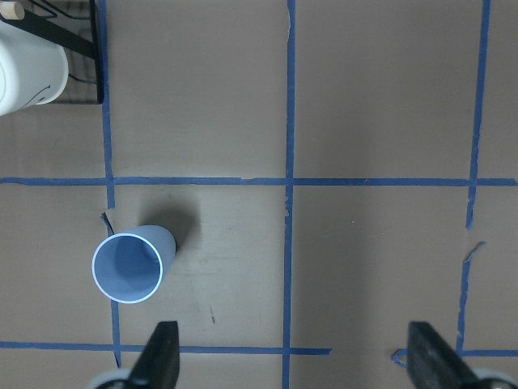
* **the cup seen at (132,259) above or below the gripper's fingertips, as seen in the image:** above
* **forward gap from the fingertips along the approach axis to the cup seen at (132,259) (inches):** 12.9
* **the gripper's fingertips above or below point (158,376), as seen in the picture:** above
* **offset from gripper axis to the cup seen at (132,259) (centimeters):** left 18.4 / down 6.4
